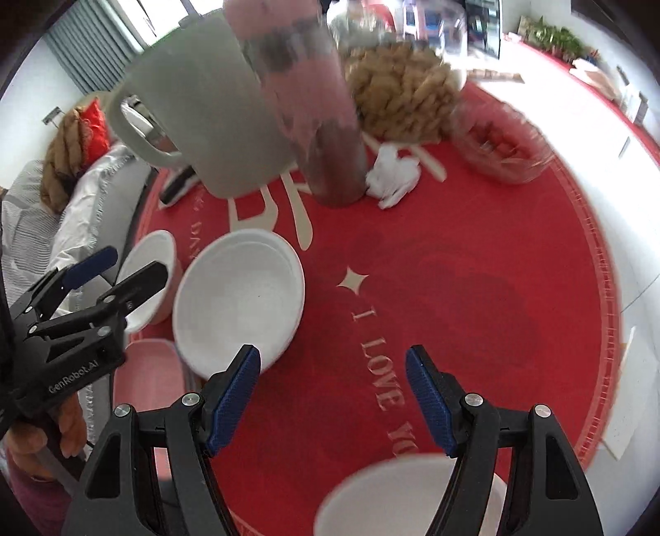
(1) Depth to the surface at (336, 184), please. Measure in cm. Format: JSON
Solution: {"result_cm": 22.3}
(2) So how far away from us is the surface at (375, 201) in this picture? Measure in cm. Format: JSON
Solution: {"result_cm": 24.2}
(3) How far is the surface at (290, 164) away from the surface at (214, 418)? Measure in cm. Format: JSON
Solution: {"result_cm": 30.0}
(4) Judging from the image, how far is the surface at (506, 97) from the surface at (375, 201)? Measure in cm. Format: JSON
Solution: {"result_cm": 30.2}
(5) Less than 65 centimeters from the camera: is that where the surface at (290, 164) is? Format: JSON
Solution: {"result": true}
